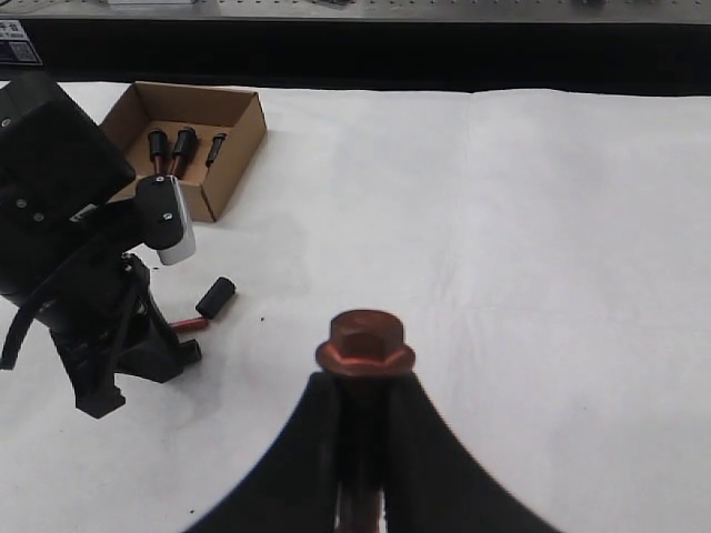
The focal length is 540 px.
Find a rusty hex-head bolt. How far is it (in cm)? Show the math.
Position in the image: (367, 347)
Edges: (365, 310), (365, 376)
Size in the image = 376 - 310 = 66 px
Actual size ≈ 1.3 cm
Depth = focal length * actual size / size in the image = 540 * 1.3 / 66 = 10.6 cm
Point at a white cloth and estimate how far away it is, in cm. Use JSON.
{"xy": [527, 224], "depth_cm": 49.9}
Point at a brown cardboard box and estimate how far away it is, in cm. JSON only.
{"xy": [149, 106], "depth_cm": 62.0}
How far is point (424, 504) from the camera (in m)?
0.065
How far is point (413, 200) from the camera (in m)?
0.528
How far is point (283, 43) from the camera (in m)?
0.688
